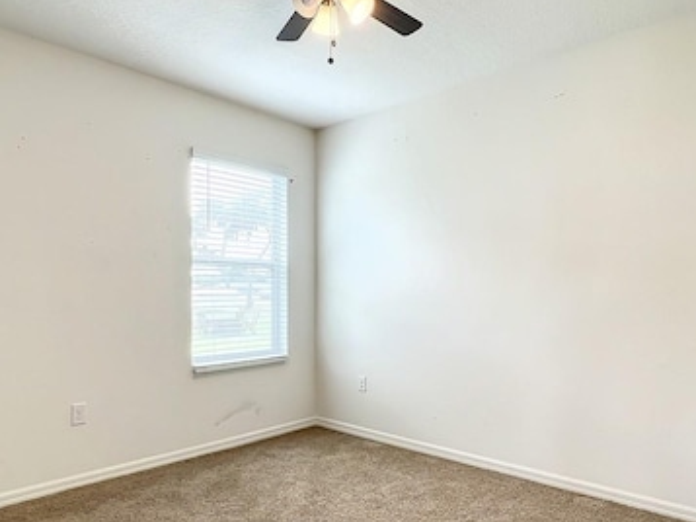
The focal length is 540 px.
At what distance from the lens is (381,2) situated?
216 centimetres

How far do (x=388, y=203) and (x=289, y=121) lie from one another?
106 cm

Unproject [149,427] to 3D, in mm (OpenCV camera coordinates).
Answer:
(-1250, 1051, 3342)

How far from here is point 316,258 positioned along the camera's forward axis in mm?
4479

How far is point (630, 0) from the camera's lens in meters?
2.62

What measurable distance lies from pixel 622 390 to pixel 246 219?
8.76 ft

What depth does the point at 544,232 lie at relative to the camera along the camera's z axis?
318cm

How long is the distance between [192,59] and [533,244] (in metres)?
2.27

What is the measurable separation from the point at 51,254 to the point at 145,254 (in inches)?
21.5

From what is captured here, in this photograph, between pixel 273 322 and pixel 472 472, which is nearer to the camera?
pixel 472 472

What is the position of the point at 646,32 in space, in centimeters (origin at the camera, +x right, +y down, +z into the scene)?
(152, -116, 285)

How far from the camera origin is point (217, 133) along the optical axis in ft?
12.6

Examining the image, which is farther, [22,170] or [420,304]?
[420,304]

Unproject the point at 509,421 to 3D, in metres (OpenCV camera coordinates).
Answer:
(0.98, 0.98, 3.26)

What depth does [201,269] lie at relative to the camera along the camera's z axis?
3.70m

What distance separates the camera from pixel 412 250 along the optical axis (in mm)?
3832

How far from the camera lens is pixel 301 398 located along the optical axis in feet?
14.2

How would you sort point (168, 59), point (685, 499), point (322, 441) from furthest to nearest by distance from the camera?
point (322, 441) > point (168, 59) > point (685, 499)

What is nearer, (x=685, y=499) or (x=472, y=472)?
(x=685, y=499)

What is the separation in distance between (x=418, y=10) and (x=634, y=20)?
43.2 inches

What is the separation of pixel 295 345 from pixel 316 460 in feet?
3.46

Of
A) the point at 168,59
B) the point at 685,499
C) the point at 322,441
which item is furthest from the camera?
the point at 322,441

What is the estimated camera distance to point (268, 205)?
416cm
